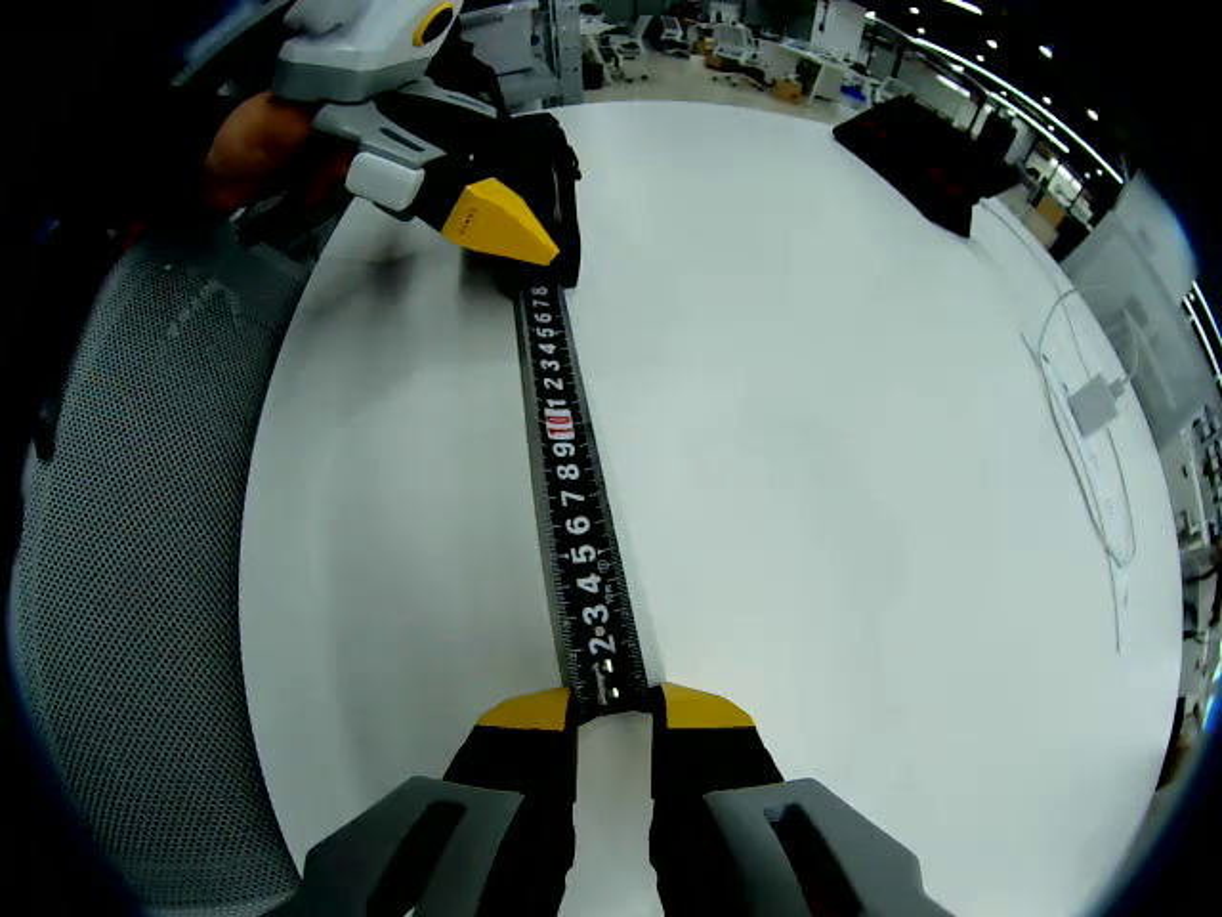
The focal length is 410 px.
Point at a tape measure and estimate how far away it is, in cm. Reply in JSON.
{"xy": [592, 610], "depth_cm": 11.4}
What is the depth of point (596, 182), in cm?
22.9
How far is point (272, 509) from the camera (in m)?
0.149
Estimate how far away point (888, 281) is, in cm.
20.0
